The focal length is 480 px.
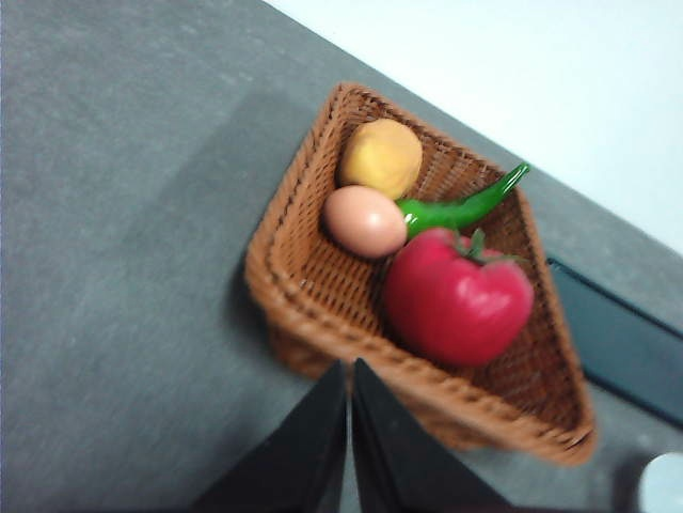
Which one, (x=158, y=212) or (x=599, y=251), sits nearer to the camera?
(x=158, y=212)

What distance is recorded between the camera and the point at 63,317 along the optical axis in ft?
0.70

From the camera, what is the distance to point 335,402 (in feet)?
0.32

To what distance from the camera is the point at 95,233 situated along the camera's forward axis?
0.25 m

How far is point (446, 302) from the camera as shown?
25.4cm

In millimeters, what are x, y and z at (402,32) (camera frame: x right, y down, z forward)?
(72, -304, 661)

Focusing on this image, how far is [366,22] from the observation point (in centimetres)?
65.7

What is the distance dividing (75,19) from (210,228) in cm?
23.6

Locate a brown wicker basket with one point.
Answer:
(311, 289)

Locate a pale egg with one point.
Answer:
(363,221)

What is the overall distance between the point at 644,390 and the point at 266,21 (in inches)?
22.97

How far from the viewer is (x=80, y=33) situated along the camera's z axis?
37.9 centimetres

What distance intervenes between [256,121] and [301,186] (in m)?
0.19

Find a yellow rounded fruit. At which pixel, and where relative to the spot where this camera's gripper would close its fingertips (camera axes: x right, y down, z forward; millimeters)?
(381, 159), offset (22, -99, 224)

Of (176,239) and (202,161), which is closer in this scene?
(176,239)

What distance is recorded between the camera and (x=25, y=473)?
0.551 feet

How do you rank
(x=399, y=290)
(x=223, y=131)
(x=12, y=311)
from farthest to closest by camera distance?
(x=223, y=131)
(x=399, y=290)
(x=12, y=311)

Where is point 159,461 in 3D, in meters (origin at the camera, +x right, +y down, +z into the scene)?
(-0.075, 0.081, 0.193)

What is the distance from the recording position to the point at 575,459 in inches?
8.97

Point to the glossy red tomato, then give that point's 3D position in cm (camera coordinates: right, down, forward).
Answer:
(458, 296), at (5.7, 2.1, 25.3)

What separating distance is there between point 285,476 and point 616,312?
0.54 m

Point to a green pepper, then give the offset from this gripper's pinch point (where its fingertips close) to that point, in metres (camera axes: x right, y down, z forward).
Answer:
(462, 207), offset (0.093, -0.070, 0.278)
